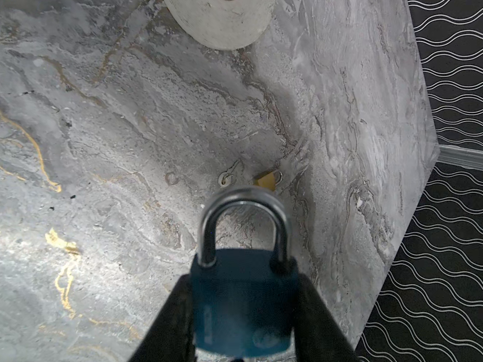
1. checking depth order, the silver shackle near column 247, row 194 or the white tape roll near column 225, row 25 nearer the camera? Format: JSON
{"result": "silver shackle"}
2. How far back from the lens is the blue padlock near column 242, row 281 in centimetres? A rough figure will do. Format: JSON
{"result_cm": 8}
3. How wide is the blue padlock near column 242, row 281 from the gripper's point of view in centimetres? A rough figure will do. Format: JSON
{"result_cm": 4}
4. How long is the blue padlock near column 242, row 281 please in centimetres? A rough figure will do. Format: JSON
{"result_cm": 5}
